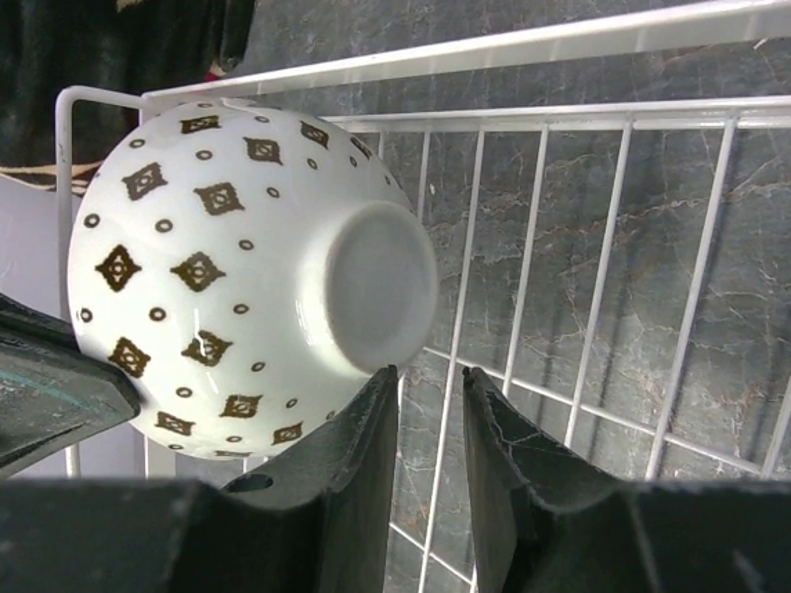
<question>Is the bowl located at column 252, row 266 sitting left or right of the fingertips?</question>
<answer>left</answer>
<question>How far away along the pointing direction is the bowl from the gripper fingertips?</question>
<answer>I'd say 0.009 m.</answer>
